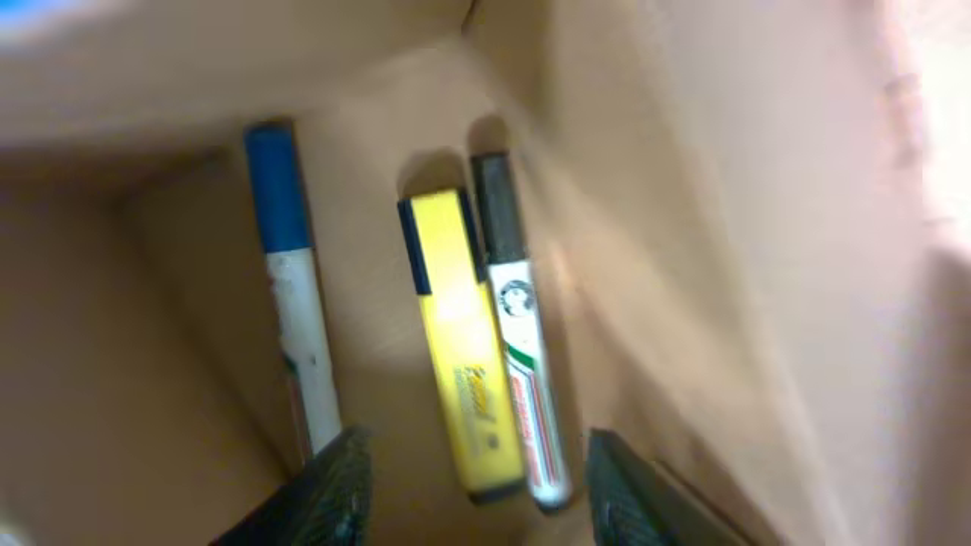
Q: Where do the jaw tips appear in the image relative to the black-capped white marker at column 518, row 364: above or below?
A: In the image, the jaw tips are below the black-capped white marker at column 518, row 364.
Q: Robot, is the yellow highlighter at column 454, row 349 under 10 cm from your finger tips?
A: yes
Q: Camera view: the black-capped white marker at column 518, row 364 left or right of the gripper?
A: For the black-capped white marker at column 518, row 364, it's right.
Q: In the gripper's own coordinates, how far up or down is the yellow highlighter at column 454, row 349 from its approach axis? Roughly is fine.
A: The TCP, moving up or down in the gripper's frame to center on the yellow highlighter at column 454, row 349, needs to go 3 cm down.
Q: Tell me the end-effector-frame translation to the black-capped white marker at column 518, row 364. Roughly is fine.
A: You'd move 1 cm right, 4 cm down and 8 cm forward.
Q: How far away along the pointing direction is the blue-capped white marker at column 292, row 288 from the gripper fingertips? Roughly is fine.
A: 7 cm from the fingertips.
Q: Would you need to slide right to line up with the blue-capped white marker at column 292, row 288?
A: no
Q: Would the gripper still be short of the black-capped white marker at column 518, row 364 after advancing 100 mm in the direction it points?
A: no
